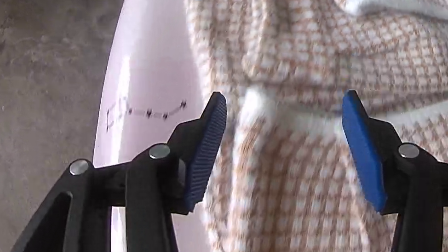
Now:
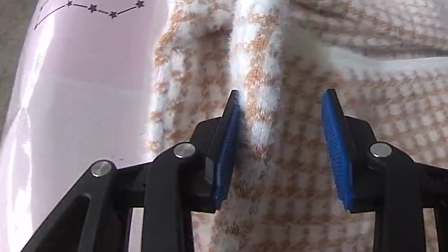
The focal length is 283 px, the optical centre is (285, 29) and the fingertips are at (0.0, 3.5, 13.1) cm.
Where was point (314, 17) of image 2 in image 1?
[321, 94]
